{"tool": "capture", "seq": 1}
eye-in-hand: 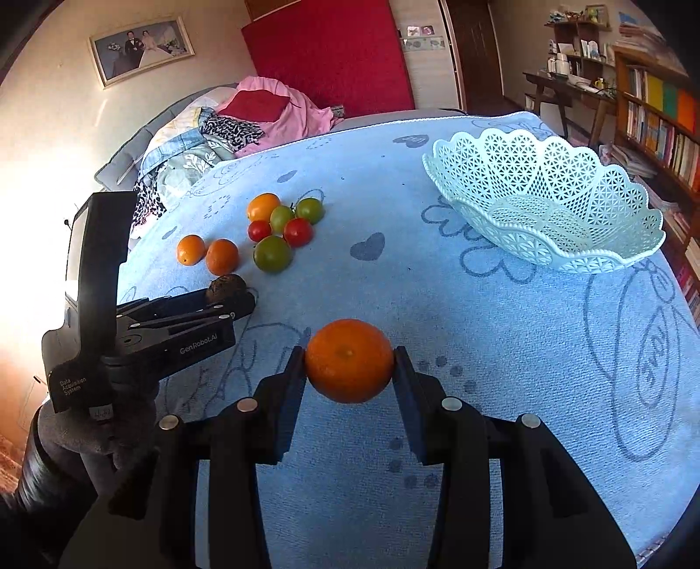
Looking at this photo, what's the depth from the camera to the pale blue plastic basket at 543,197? Approx. 21.5 cm.
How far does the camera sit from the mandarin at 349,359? Approx. 10.5 cm.
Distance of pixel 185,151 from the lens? Approx. 96.6 cm.
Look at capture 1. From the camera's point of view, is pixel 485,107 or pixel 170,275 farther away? Pixel 485,107.
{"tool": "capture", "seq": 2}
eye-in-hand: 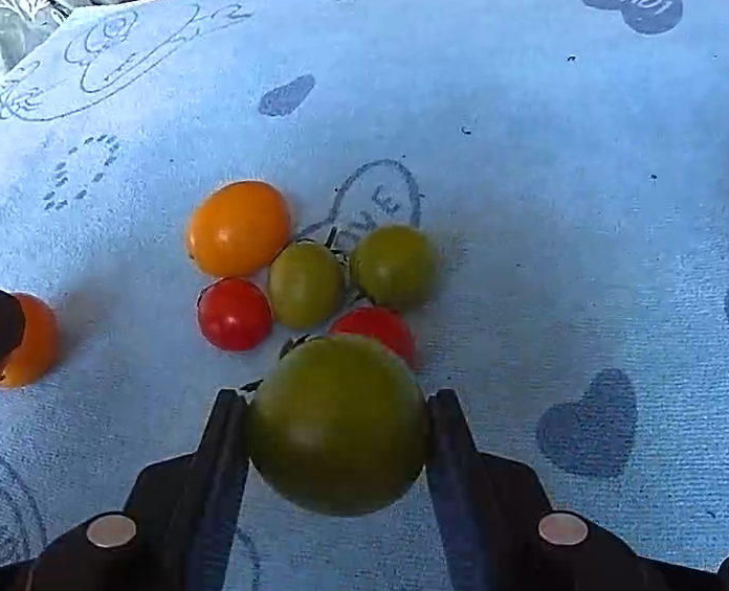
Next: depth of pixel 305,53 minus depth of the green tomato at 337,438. Approx. 27.0 cm.
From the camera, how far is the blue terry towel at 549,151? Approx. 26.8 cm.
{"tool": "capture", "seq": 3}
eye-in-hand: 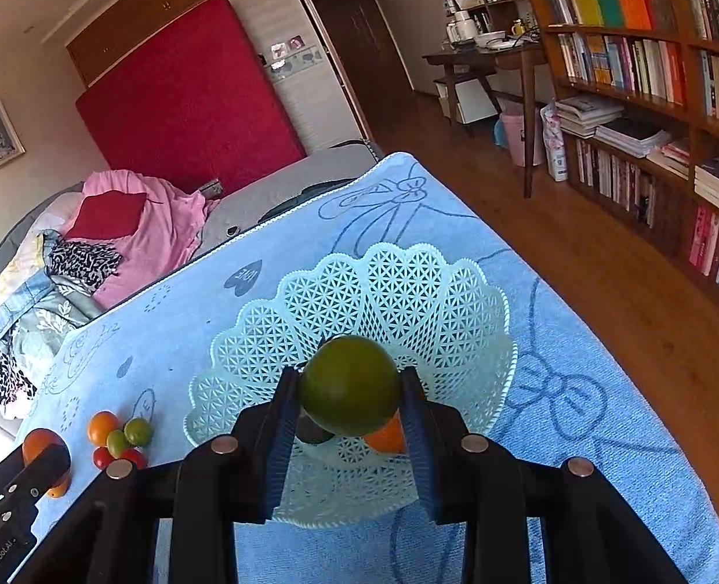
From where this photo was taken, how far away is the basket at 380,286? Approx. 29.0 cm.
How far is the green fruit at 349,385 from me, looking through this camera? Approx. 10.8 cm.
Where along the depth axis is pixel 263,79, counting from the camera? Approx. 253.0 cm.
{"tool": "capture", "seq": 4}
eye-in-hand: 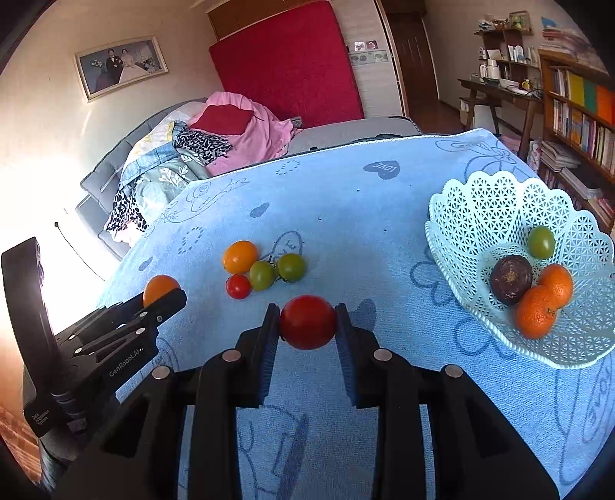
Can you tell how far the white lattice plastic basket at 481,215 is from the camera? Approx. 19.6 cm.
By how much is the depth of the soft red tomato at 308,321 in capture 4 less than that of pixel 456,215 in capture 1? 12.7 cm.
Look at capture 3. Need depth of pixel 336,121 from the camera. Approx. 312.1 cm.
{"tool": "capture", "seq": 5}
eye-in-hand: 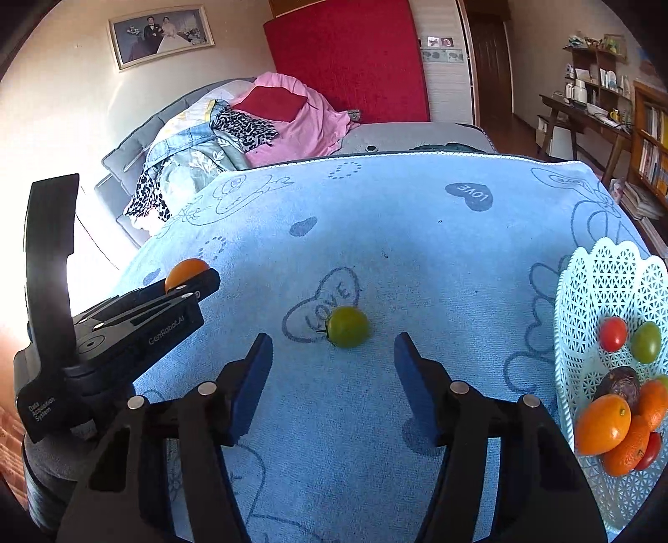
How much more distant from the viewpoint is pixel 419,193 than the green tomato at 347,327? Approx. 13.7 cm.
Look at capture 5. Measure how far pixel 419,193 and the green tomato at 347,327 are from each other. Approx. 22.0 cm.
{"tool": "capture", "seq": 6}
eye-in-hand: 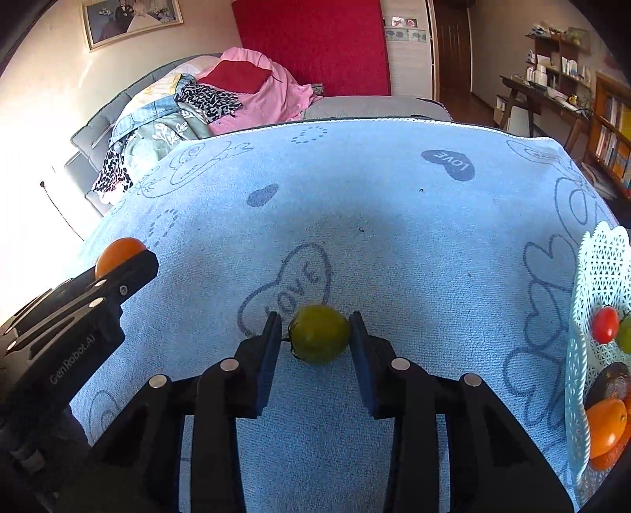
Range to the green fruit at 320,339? Approx. 10.5 cm.
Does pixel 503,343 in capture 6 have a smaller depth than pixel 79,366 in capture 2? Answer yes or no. Yes.
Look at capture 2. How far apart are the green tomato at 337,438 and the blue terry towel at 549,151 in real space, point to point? Approx. 20.0 cm.
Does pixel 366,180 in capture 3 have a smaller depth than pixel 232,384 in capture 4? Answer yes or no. No.
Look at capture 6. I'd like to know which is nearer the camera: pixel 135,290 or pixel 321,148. Pixel 135,290.
